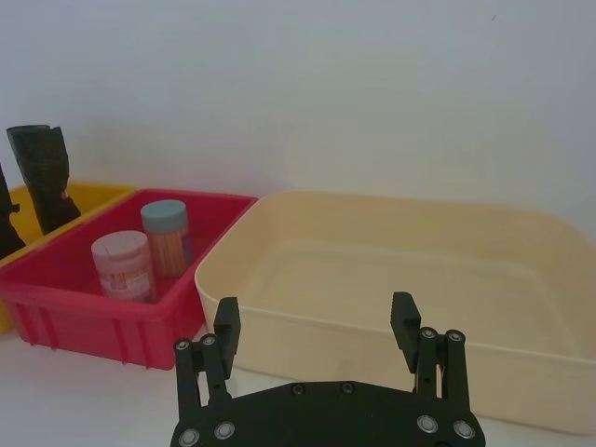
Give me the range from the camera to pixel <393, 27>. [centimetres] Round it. The depth is 36cm.
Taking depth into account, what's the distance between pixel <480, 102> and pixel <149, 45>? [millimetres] 387mm or so.
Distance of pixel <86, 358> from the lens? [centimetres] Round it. I'd say 31cm.
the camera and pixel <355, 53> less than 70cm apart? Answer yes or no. Yes
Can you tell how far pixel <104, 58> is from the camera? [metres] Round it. 0.47m.
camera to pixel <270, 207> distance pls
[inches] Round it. Looks like 18in.
